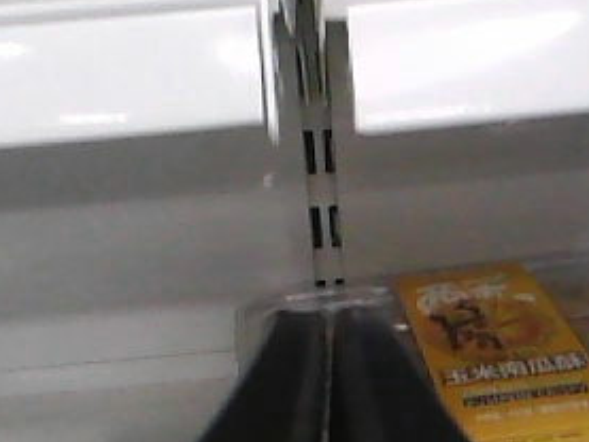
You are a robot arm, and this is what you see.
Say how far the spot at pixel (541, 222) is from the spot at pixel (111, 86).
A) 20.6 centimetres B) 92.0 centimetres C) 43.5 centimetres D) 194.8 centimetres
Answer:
C) 43.5 centimetres
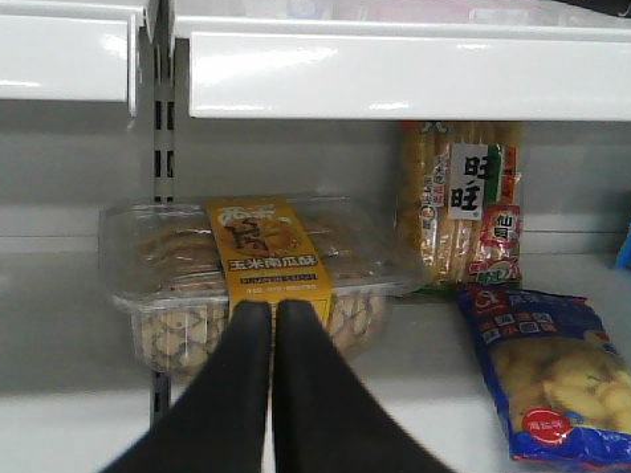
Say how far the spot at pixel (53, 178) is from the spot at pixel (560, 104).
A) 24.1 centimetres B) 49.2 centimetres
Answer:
B) 49.2 centimetres
